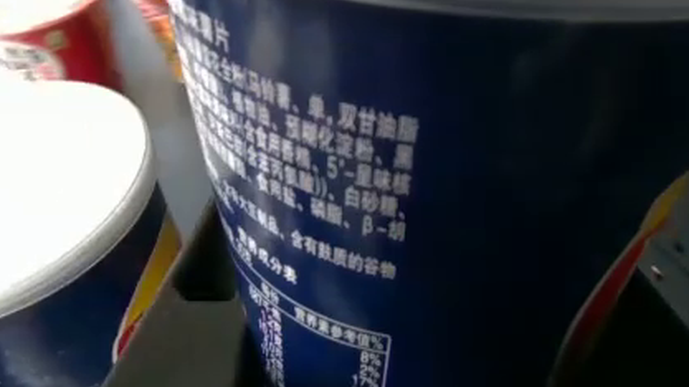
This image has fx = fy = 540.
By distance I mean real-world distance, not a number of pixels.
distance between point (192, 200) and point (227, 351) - 0.341 m
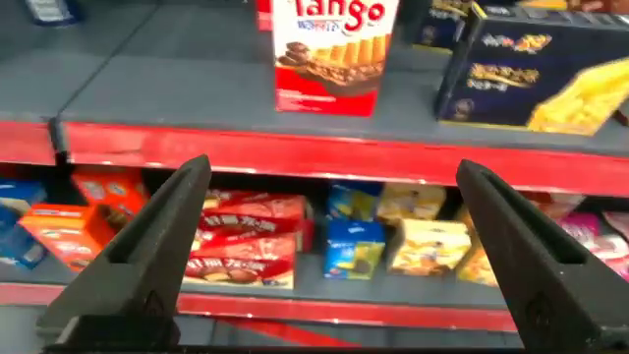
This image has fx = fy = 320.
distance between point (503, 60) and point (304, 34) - 0.164 m
